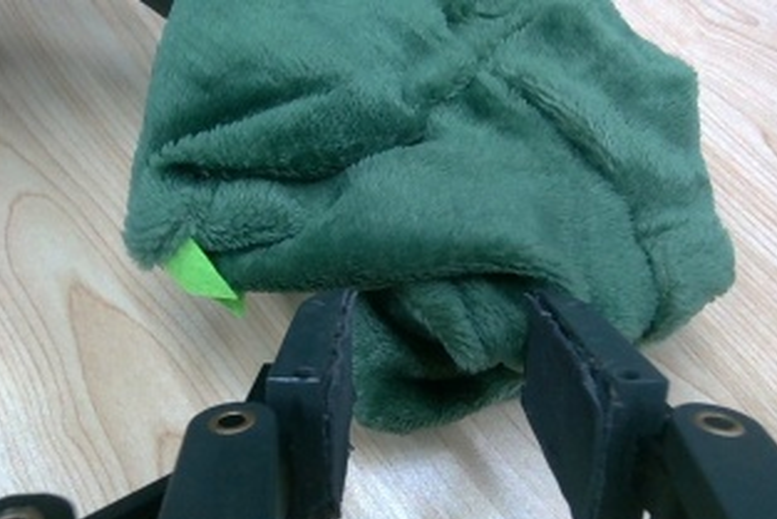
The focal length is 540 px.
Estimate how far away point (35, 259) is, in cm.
16.5
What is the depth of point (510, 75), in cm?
13.2
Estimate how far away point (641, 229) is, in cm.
12.3
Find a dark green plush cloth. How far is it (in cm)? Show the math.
Position in the image: (425, 152)
Edge pixels: (130, 216), (713, 216)
Span in pixels = 713 - 130 = 583 px
Actual span: about 13.8 cm
Depth = focal length * actual span / span in pixels = 540 * 13.8 / 583 = 12.8 cm
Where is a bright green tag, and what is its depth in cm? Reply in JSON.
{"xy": [192, 269], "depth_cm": 12.4}
